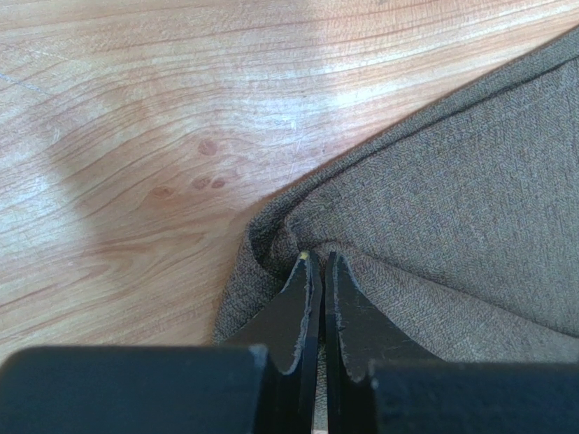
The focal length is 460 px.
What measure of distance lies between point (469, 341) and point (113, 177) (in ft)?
0.465

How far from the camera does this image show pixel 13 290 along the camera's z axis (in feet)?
0.428

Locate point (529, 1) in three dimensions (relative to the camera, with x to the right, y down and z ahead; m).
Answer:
(0.089, -0.081, 0.160)

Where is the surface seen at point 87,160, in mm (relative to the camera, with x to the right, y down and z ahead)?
(-55, -15, 127)

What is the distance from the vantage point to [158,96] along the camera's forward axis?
0.129 metres

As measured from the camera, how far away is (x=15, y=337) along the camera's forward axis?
5.28 inches

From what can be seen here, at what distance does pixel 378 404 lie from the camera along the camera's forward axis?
3.1cm

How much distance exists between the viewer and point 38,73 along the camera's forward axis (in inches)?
4.64

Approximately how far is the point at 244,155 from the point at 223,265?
0.119 ft

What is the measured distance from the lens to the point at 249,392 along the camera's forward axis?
0.107 ft

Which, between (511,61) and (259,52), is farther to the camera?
(511,61)

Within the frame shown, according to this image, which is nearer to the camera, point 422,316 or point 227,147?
point 227,147

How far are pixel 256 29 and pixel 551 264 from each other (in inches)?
6.60

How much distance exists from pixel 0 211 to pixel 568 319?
0.781 feet

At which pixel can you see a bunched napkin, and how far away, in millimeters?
[513,184], 181 millimeters

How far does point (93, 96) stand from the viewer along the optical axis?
0.123m

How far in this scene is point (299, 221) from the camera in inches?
6.04

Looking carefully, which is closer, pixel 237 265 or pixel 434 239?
pixel 237 265
